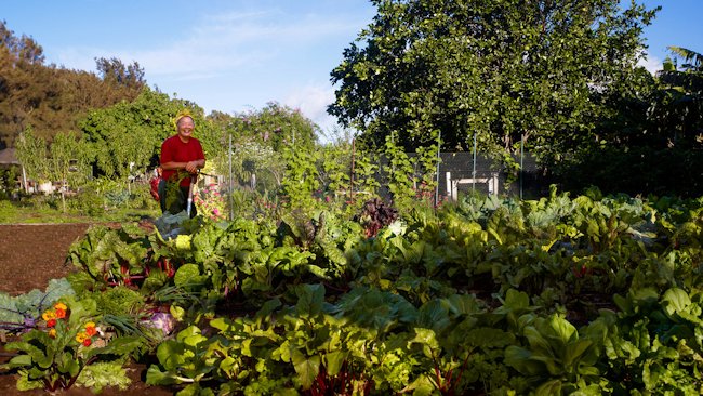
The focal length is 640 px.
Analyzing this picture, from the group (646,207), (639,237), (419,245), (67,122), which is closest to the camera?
(419,245)

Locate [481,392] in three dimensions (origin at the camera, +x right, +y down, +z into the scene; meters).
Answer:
(0.57, 0.85, 2.81)

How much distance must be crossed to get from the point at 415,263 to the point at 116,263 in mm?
2086

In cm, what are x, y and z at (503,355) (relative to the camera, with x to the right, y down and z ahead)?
(62, 64, 262)

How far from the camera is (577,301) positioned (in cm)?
398

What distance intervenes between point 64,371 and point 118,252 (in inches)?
57.4

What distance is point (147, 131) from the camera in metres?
29.8

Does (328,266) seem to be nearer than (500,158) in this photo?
Yes

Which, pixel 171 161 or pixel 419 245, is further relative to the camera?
pixel 171 161

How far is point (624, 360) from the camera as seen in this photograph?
8.04 feet

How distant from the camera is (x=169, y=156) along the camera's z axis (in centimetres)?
732

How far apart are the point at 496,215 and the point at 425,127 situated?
12.0 meters

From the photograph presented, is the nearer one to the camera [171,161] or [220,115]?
[171,161]

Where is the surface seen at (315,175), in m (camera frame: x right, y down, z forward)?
(-0.64, -0.39, 11.39)

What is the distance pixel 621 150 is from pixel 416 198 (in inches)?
179

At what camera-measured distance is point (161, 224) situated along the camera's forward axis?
5.47 metres

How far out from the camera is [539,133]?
680 inches

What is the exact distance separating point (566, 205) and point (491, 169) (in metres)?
9.20

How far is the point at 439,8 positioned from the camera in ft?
56.7

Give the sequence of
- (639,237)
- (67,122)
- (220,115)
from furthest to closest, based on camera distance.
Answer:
1. (220,115)
2. (67,122)
3. (639,237)

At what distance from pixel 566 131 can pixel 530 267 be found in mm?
14472

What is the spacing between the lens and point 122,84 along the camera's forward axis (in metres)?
54.4

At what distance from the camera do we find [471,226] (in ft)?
17.2
